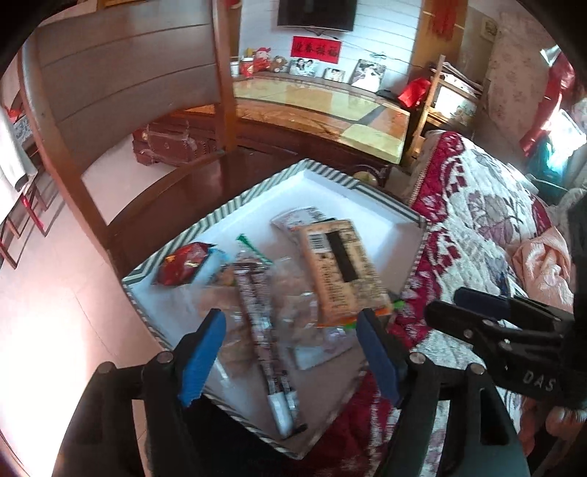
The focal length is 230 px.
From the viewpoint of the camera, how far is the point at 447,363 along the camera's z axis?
196 millimetres

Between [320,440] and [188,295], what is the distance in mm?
174

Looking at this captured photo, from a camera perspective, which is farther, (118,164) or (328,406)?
(118,164)

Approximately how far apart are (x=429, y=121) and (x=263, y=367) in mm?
1568

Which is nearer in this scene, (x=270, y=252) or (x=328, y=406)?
(x=328, y=406)

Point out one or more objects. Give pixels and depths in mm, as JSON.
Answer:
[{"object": "dark wooden seat", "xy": [176, 198], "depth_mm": 322}, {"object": "glossy wooden cabinet", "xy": [323, 110], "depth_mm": 643}, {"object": "grey-white packet", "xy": [299, 218], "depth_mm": 293}, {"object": "red packet", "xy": [182, 264], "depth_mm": 204}, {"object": "long dark bar", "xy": [256, 315], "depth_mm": 154}, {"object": "orange packet", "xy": [341, 272], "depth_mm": 188}]

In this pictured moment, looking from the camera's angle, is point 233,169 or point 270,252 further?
point 233,169

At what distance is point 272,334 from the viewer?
155 mm

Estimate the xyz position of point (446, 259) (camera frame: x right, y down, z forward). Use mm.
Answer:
(248, 10, 296)

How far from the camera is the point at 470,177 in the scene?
39.5 centimetres

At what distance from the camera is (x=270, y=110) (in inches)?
23.49

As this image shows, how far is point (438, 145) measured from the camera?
1.499ft

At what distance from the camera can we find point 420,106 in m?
1.049

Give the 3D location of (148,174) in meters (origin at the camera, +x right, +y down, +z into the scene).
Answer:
(-0.843, -0.471, 1.088)

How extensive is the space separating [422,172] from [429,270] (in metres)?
0.298

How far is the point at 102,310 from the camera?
60.4cm

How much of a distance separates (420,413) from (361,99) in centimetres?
124.9

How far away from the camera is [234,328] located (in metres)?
0.154
